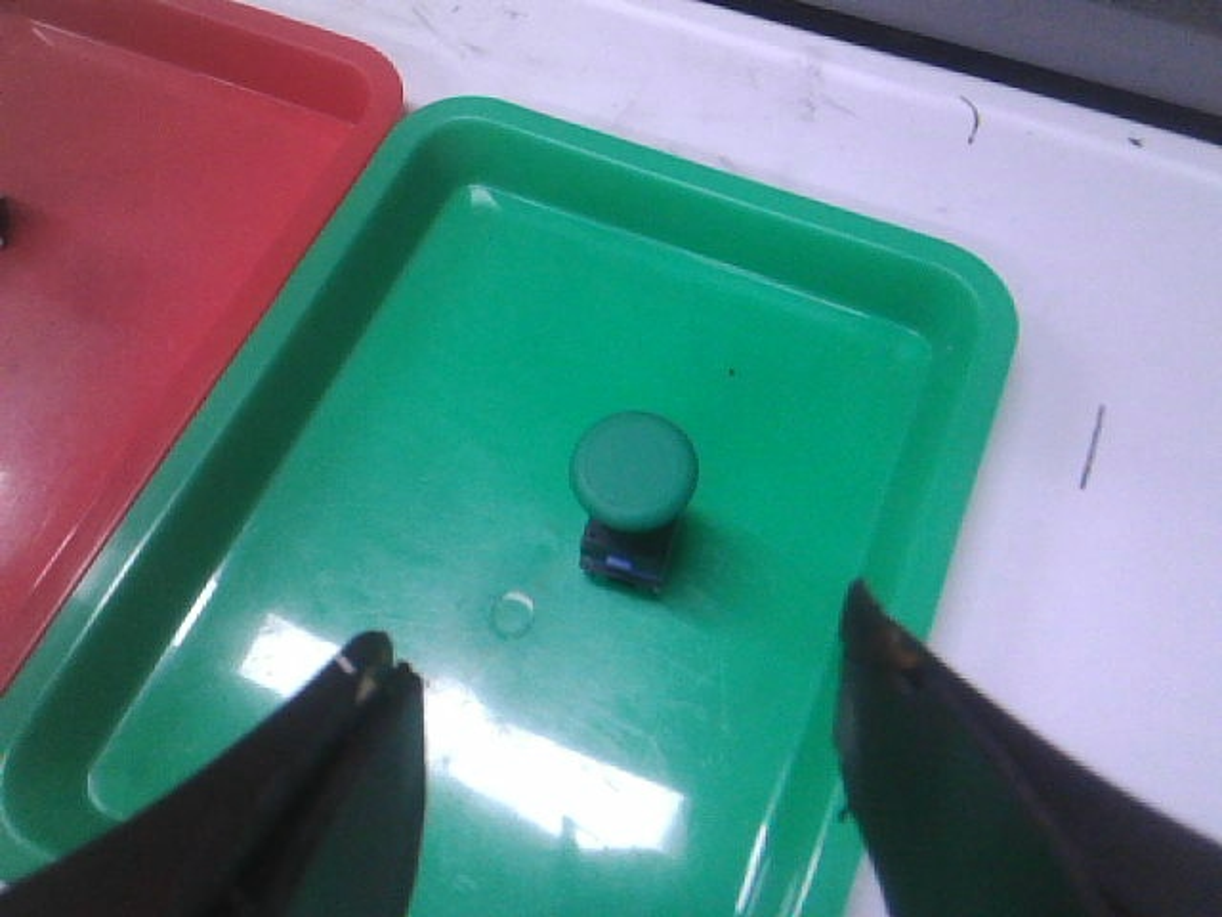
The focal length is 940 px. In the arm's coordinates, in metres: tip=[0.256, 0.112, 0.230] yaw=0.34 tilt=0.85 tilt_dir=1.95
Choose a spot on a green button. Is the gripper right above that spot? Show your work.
Green button: pixel (634, 469)
Where the gripper would land: (654, 845)
Gap right in the picture ≈ -0.001 m
Gap up in the picture ≈ 0.093 m
Picture right, in the arm's axes = (cos(yaw), sin(yaw)) = (cos(0.34), sin(0.34)) = (0.943, 0.333)
Picture up, in the arm's axes = (-sin(yaw), cos(yaw)) = (-0.333, 0.943)
Move = gap right × picture right + gap up × picture up = -0.001 × (0.943, 0.333) + 0.093 × (-0.333, 0.943) = (-0.032, 0.087) m
Goal = tip + move = (0.256, 0.112) + (-0.032, 0.087) = (0.224, 0.199) m
Distance to move = √((-0.032)² + 0.087²) = 0.093 m
Lined up (within 0.02 m)? 0.093 ≥ 0.02, so no
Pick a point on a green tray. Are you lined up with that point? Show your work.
Green tray: pixel (527, 276)
Where the gripper would land: (654, 845)
Gap right in the picture ≈ -0.045 m
Gap up in the picture ≈ 0.217 m
Picture right, in the arm's axes = (cos(yaw), sin(yaw)) = (cos(0.34), sin(0.34)) = (0.943, 0.333)
Picture up, in the arm's axes = (-sin(yaw), cos(yaw)) = (-0.333, 0.943)
Move = gap right × picture right + gap up × picture up = -0.045 × (0.943, 0.333) + 0.217 × (-0.333, 0.943) = (-0.115, 0.190) m
Goal = tip + move = (0.256, 0.112) + (-0.115, 0.190) = (0.141, 0.302) m
Distance to move = √((-0.115)² + 0.190²) = 0.222 m
Lined up (within 0.02 m)? 0.222 ≥ 0.02, so no
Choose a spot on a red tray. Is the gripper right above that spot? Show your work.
Red tray: pixel (184, 138)
Where the gripper would land: (654, 845)
Gap right in the picture ≈ -0.200 m
Gap up in the picture ≈ 0.292 m
Picture right, in the arm's axes = (cos(yaw), sin(yaw)) = (cos(0.34), sin(0.34)) = (0.943, 0.333)
Picture up, in the arm's axes = (-sin(yaw), cos(yaw)) = (-0.333, 0.943)
Move = gap right × picture right + gap up × picture up = -0.200 × (0.943, 0.333) + 0.292 × (-0.333, 0.943) = (-0.286, 0.209) m
Goal = tip + move = (0.256, 0.112) + (-0.286, 0.209) = (-0.030, 0.321) m
Distance to move = √((-0.286)² + 0.209²) = 0.354 m
Lined up (within 0.02 m)? 0.354 ≥ 0.02, so no
